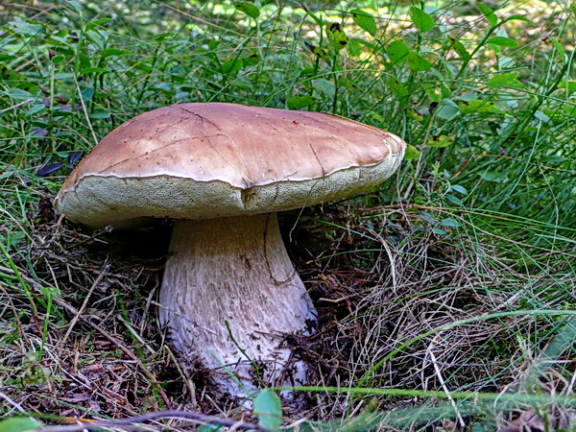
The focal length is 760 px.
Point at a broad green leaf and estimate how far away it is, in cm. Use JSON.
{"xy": [506, 81], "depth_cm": 45.2}
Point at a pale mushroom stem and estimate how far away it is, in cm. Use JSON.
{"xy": [234, 300], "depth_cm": 42.1}
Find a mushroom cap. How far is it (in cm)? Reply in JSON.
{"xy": [225, 163], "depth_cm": 35.3}
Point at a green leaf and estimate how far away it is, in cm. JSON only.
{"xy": [479, 107], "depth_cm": 46.9}
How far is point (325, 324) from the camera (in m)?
0.44
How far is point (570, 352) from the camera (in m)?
0.36
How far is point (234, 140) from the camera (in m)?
0.37
